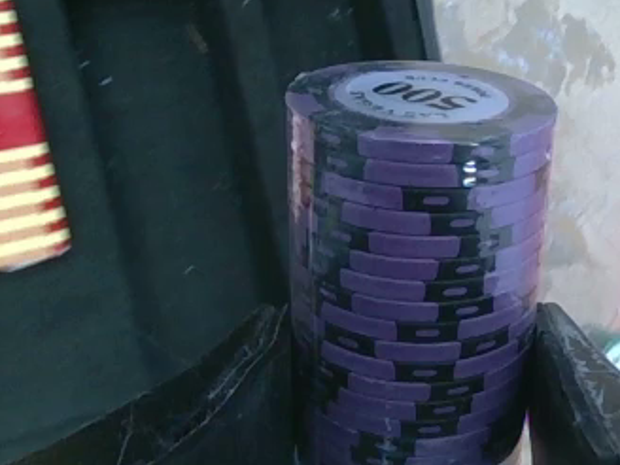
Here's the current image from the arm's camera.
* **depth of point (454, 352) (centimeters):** 11.3
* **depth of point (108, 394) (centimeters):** 21.8
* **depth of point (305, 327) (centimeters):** 12.5
